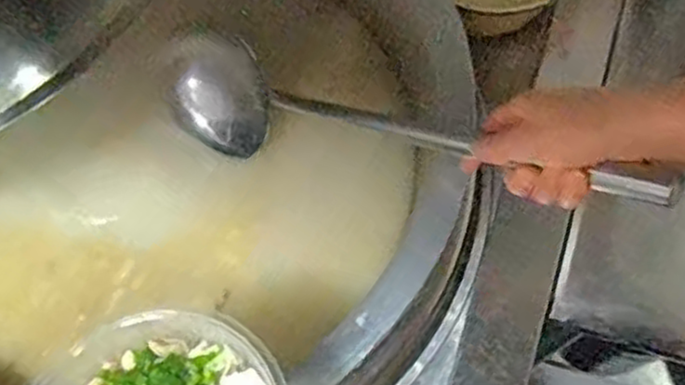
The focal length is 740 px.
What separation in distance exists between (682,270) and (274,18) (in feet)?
1.52

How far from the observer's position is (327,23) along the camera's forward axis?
0.71 metres

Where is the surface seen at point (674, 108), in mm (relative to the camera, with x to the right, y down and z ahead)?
(196, -50, 422)

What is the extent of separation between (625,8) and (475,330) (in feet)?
1.41

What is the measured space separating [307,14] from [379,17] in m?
0.07

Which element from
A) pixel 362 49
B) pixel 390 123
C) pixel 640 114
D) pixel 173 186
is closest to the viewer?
pixel 640 114

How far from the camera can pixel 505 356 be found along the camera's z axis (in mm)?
650

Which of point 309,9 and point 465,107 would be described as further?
point 309,9

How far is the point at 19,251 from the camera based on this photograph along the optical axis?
735 mm

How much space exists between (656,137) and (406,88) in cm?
26.9

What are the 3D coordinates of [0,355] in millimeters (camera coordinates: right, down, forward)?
(-312, 149, 714)

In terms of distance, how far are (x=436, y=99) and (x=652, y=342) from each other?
0.977ft

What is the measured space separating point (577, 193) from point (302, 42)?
0.34 metres

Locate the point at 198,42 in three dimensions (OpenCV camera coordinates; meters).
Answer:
(-0.141, -0.149, 0.747)

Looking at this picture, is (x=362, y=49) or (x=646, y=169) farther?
(x=362, y=49)

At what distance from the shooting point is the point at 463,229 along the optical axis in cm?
66.2

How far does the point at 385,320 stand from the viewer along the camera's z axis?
0.56m

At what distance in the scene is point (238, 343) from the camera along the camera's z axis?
49.2cm

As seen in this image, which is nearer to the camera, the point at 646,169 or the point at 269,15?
the point at 646,169

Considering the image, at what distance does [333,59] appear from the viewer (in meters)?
0.70

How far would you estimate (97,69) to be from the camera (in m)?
0.75

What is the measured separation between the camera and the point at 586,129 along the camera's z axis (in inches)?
18.16

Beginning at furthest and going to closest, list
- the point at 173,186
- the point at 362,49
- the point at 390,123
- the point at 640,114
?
the point at 173,186 > the point at 362,49 > the point at 390,123 > the point at 640,114
